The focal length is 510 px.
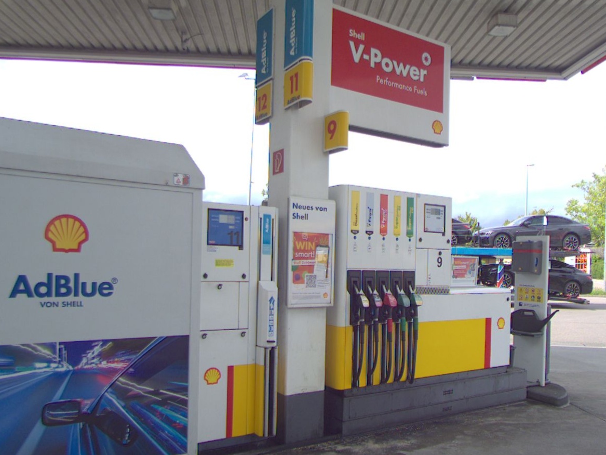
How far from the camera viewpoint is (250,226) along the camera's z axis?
400 centimetres

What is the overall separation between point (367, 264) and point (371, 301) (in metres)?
0.37

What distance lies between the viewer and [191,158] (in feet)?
11.8

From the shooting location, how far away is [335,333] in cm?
437

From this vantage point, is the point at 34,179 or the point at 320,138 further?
the point at 320,138

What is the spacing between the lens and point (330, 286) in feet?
14.6

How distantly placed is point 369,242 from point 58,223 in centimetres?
256

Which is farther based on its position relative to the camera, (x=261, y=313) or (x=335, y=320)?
(x=335, y=320)

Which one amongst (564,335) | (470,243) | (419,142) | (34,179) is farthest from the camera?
(470,243)

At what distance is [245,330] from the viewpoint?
3.95 meters

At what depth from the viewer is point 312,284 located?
14.1 feet

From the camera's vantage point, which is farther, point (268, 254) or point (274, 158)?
point (274, 158)

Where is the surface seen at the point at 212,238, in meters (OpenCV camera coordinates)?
(-0.67, 0.09, 3.85)

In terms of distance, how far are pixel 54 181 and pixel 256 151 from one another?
1.48 meters

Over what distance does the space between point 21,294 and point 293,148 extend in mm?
2235

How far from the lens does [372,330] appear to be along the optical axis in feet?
14.7

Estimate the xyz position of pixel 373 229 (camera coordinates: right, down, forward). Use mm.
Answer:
(644, 20, 4641)

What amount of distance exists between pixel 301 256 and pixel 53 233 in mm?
1882

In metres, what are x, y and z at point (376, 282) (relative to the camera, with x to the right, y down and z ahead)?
(0.66, 0.47, 4.54)

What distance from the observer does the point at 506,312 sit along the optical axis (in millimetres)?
5655

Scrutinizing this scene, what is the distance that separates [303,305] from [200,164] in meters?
1.41

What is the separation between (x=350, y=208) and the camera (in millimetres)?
4487

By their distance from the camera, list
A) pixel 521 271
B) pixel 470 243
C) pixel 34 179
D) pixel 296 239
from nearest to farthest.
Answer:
1. pixel 34 179
2. pixel 296 239
3. pixel 521 271
4. pixel 470 243
